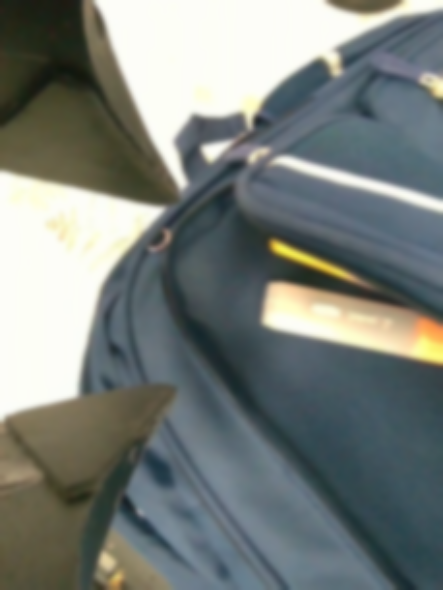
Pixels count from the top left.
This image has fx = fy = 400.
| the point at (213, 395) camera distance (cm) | 18.2 |
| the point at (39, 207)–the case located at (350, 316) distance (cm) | 28.1 |
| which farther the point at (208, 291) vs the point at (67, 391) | point at (67, 391) |
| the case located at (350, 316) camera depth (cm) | 18.7 |
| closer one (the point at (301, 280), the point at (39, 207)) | point at (301, 280) |
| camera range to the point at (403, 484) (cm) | 17.5 |
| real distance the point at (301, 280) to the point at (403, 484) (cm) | 10.3 |
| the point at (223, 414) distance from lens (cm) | 18.1 |
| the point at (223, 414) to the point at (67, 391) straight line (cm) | 17.1 |
